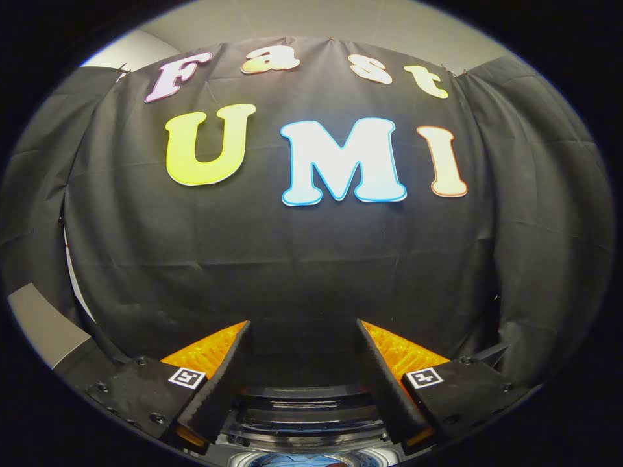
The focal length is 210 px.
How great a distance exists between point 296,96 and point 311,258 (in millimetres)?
605

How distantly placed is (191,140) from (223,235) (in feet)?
1.271

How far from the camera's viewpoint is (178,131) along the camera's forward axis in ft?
1.772

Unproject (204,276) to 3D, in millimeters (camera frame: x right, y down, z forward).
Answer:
(-333, 150, 587)

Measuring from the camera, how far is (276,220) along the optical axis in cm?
58.8

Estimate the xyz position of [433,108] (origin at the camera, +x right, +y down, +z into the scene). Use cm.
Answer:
(46.7, -55.5, 57.0)

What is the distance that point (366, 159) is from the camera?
0.564 meters

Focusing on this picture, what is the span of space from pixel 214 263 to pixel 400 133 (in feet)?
2.448

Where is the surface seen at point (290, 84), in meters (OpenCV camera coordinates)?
(-0.070, -0.595, 0.557)

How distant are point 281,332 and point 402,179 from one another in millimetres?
661

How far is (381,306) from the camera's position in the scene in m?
0.605

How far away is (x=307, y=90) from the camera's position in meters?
0.559

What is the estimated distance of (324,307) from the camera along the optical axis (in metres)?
0.604

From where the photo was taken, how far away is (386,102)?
0.565 m

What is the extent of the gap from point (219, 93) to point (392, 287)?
96.1 cm

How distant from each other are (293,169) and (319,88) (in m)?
0.369

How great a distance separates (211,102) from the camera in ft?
1.792

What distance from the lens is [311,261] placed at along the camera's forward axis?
593 mm
